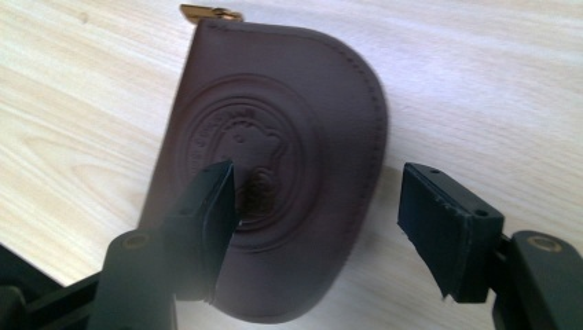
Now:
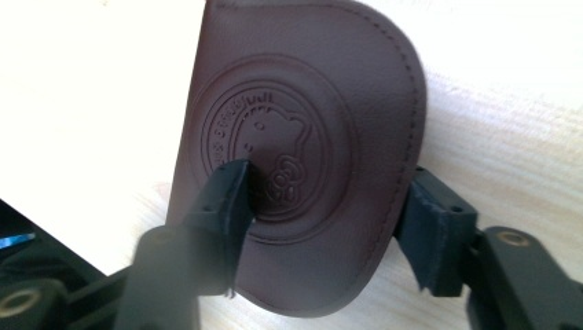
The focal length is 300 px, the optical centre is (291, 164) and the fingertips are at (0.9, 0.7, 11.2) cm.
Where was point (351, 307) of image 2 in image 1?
[318, 309]
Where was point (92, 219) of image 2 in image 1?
[55, 228]
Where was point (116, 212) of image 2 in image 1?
[81, 220]
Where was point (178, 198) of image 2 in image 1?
[152, 204]
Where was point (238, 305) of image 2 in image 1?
[210, 315]
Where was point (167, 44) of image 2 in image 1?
[148, 59]
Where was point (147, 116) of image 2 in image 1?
[123, 125]
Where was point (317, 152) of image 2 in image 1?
[291, 166]
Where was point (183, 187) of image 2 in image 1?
[159, 193]
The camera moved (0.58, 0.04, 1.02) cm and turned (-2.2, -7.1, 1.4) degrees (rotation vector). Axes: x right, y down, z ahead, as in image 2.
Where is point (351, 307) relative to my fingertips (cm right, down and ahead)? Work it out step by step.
Same point in image 1: (318, 309)
Lens distortion: small
Without the rotation = (318, 309) rotated by (2.2, 7.1, -1.4) degrees = (359, 297)
Shift in y = 297 − 307 = -10 px
Pixels from centre = 297 − 164 = 133 px
Depth = (focal length × move down − pixels from centre × move ahead) / shift = (300 × 0.04 − 133 × 1.02) / (-10) = (12 − 135.66) / (-10) = -123.66 / (-10) = 12.4 cm
Right of the camera = (x − centre x) × depth / focal length = (351 − 291) × 12.4 / 300 = 2.5 cm
Down from the camera = (y − centre y) × depth / focal length = (307 − 164) × 12.4 / 300 = 5.9 cm
From the fingertips = (right, down, depth) − fingertips = (2.5, 5.9, 12.4) − (0.9, 0.7, 11.2) = (1.6, 5.2, 1.2) cm
Would closing now pinch that exact spot? no
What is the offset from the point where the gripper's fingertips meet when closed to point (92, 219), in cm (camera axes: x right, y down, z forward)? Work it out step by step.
Same point in image 1: (55, 228)
Lens distortion: small
Without the rotation = (55, 228) rotated by (2.2, 7.1, -1.4) degrees = (113, 216)
Shift in x = 113 − 92 = 21 px
Pixels from centre = 113 − 291 = -178 px
Depth = (focal length × move right − pixels from centre × move ahead) / shift = (300 × 0.58 − (-178) × 1.02) / 21 = (174 − (-181.56)) / 21 = 355.56 / 21 = 16.9 cm
Right of the camera = (x − centre x) × depth / focal length = (92 − 291) × 16.9 / 300 = -11.2 cm
Down from the camera = (y − centre y) × depth / focal length = (219 − 164) × 16.9 / 300 = 3.1 cm
From the fingertips = (right, down, depth) − fingertips = (-11.2, 3.1, 16.9) − (0.9, 0.7, 11.2) = (-12.1, 2.4, 5.7) cm
Would closing now pinch that exact spot? no
